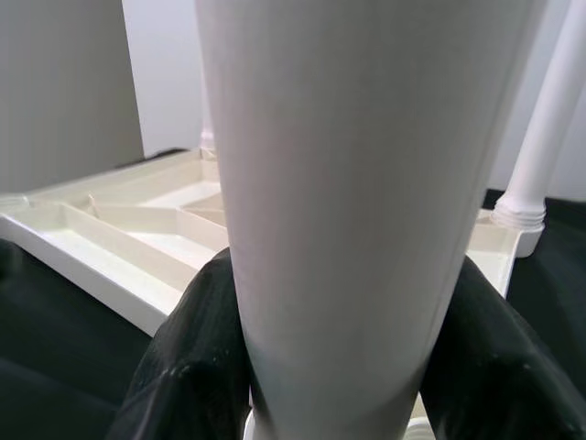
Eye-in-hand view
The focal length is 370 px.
Query: Based on this photo, what's the distance between pixel (137, 189) and pixel (81, 255), in meters?
Result: 0.159 metres
Query: Based on this photo, what's the distance between pixel (515, 168) and pixel (371, 341), in meters?
Result: 0.421 metres
Query: Based on this photo, what's the distance between pixel (26, 303) and pixel (337, 347), in meters?
Result: 0.337 metres
Query: Does the camera see pixel (137, 189) at a greater distance than pixel (337, 347)?
Result: yes
Query: Camera distance of pixel (26, 303), in meters?
Result: 0.300 metres
Query: Which one's nearer, pixel (515, 168) or pixel (371, 341)?
Result: pixel (371, 341)
Query: Pixel (81, 255): less than 0.25 metres from camera?
Result: no
Query: depth of pixel (164, 211)
Use meters.
Result: 0.410 metres
